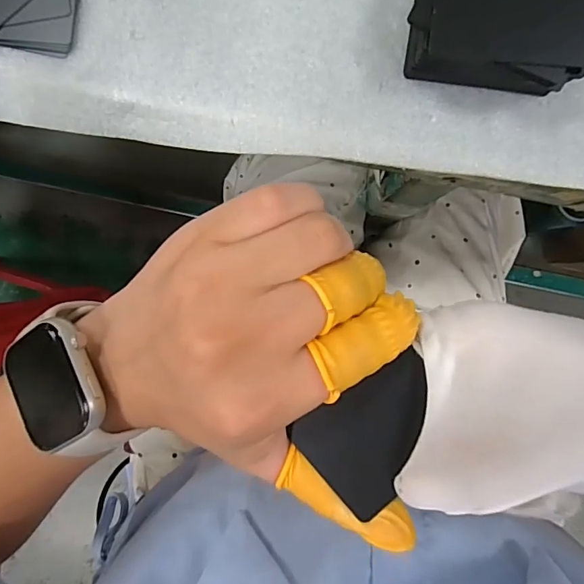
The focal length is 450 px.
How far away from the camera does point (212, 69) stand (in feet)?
0.88

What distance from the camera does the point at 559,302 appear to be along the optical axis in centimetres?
104.4

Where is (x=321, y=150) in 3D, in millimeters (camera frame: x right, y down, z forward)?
(17, -84, 266)

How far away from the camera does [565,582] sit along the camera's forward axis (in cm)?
19.3

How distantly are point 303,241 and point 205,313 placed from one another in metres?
0.04

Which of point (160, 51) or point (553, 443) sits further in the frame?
point (160, 51)

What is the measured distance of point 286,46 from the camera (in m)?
0.27

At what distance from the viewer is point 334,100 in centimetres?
26.5

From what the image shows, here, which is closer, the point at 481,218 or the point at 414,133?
the point at 414,133

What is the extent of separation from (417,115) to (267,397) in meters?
0.21

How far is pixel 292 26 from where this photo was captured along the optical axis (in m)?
0.26

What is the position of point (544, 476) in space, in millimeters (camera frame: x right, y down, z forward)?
(72, 53, 139)

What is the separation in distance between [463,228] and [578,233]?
58.3 centimetres

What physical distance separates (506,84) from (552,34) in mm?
31

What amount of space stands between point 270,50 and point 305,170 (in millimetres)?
159

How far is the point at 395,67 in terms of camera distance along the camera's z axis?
10.64 inches

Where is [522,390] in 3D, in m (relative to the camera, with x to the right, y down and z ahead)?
(0.069, 0.029, 0.144)

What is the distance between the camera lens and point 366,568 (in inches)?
7.84

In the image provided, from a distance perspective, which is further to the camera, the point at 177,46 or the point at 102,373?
the point at 177,46

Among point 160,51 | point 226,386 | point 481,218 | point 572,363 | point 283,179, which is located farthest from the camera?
point 481,218

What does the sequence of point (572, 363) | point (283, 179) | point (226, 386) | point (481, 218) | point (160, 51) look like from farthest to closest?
point (481, 218) → point (283, 179) → point (160, 51) → point (572, 363) → point (226, 386)

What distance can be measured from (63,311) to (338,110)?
189 mm

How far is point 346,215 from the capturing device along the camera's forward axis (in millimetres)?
442
